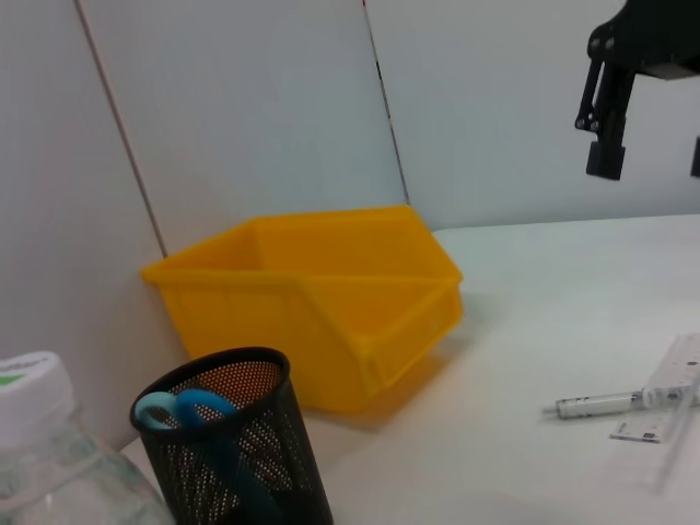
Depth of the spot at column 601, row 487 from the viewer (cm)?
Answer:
35.5 cm
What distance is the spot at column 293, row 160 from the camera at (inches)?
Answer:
28.2 in
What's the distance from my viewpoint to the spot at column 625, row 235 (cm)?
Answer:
69.9 cm
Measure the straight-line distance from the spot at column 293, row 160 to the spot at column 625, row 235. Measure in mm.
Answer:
356 mm
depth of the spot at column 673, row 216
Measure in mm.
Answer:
739 mm
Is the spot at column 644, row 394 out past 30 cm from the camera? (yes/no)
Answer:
Yes
